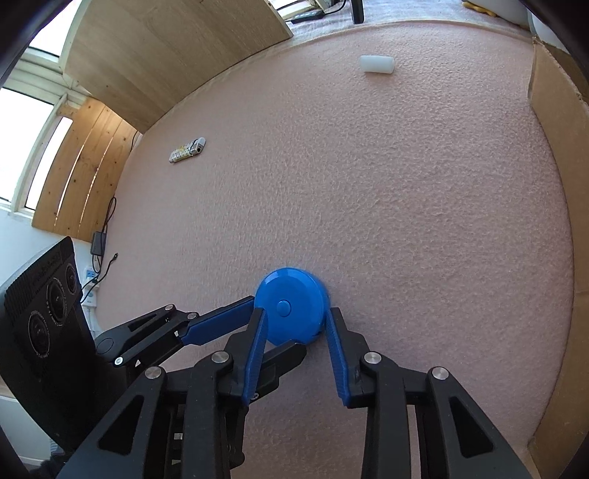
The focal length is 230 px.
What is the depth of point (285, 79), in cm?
20.4
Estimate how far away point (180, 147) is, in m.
0.28
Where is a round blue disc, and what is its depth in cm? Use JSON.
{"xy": [293, 298], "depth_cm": 13.0}
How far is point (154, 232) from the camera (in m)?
0.28
